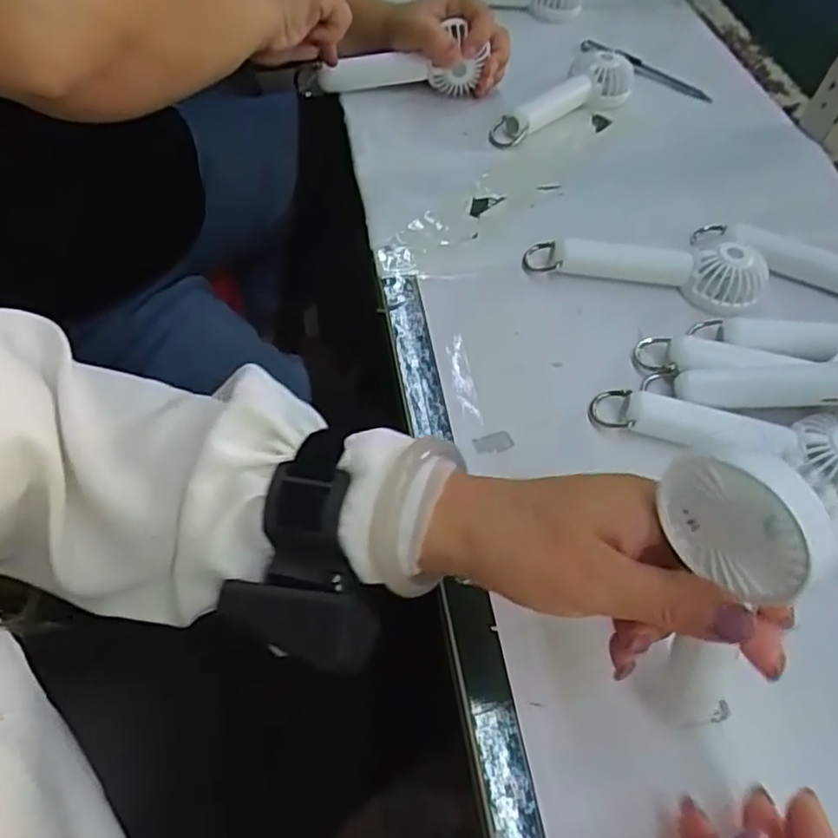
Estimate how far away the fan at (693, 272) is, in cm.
46.6
